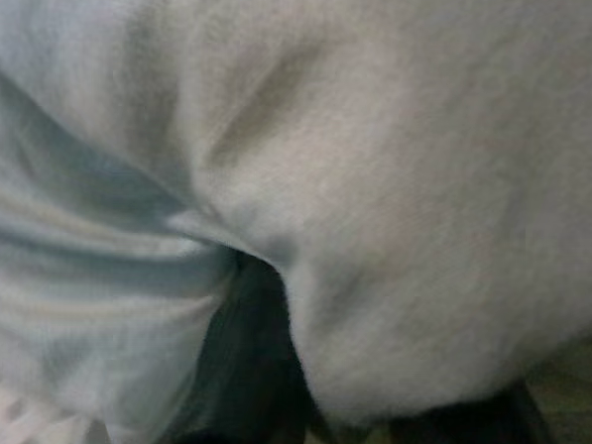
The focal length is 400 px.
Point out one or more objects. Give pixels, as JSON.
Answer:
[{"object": "pillow cloth", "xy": [413, 178]}]

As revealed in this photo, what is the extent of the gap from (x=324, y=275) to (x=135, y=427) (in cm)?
6.4

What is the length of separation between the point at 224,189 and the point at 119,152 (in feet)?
0.068

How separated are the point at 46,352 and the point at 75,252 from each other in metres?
0.024

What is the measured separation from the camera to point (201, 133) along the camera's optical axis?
2.30 inches

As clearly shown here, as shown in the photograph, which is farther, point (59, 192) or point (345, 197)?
point (59, 192)

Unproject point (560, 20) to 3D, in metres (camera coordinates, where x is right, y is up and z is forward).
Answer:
(0.044, 0.033, 0.065)

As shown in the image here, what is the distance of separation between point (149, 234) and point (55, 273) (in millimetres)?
26

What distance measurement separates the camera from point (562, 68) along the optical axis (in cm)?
6.6

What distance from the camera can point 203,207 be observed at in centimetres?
6.8

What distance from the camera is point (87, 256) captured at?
0.085m

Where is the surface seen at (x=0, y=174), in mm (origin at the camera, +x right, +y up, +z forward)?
(-57, 9, 78)

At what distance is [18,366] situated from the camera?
8.8 centimetres

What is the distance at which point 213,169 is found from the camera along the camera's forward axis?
0.199 feet

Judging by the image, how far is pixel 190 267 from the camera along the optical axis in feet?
0.265

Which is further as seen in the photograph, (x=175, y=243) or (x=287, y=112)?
(x=175, y=243)

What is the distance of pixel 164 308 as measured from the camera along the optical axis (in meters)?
0.085
